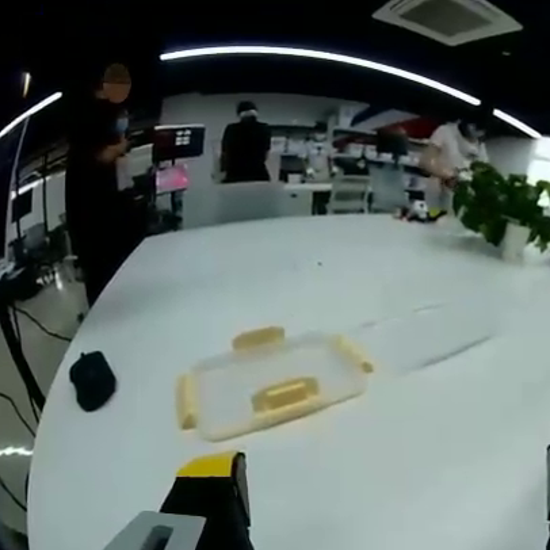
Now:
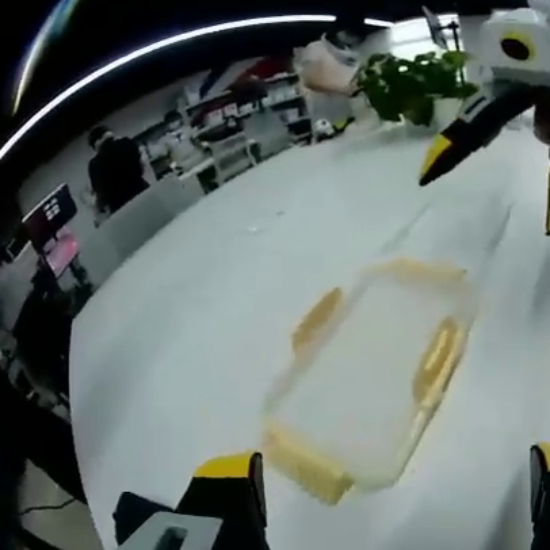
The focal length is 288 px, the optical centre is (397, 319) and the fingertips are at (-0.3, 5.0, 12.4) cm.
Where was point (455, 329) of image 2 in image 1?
[315, 390]
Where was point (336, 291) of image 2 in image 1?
[278, 330]
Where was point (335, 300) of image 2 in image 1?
[275, 335]
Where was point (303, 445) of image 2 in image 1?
[193, 395]
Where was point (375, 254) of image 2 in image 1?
[345, 328]
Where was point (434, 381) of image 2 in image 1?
[273, 407]
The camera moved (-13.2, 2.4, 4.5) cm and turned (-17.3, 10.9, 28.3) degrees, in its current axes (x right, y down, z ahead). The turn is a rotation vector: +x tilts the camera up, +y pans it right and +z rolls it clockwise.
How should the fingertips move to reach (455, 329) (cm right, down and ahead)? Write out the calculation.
Match in image 1: (315, 390)
Lens distortion: small
Corrected for the turn = (315, 390) rotated by (17.3, -10.9, -28.3) degrees = (284, 351)
Shift in x = 284 - 455 = -171 px
Pixels from centre = 284 - 397 = -113 px
Depth = (focal length · move right - pixels from centre · move ahead) / shift = (288 · (-13.2) - (-113) · 4.5) / (-171) = (-3801.6 - (-508.5)) / (-171) = -3293.1 / (-171) = 19.3 cm
Right of the camera = (x - centre x) · depth / focal length = (455 - 397) · 19.3 / 288 = 3.9 cm
Down from the camera = (y - centre y) · depth / focal length = (329 - 319) · 19.3 / 288 = 0.7 cm
Offset = (right, down, depth) - fingertips = (3.9, 0.7, 19.3) - (-0.3, 5.0, 12.4) = (4.2, -4.3, 6.9) cm
If I closed now, would that point be between the fingertips? no
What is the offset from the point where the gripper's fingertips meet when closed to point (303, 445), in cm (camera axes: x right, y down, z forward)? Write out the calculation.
Match in image 1: (193, 395)
Lens distortion: too large to triangulate
Estimated depth ≈ 16.7 cm
Right of the camera ≈ -6.0 cm
Down from the camera ≈ 8.1 cm
Offset = (right, down, depth) - fingertips = (-6.0, 8.1, 16.7) - (-0.3, 5.0, 12.4) = (-5.7, 3.1, 4.3) cm
If I closed now, would that point be between the fingertips? no
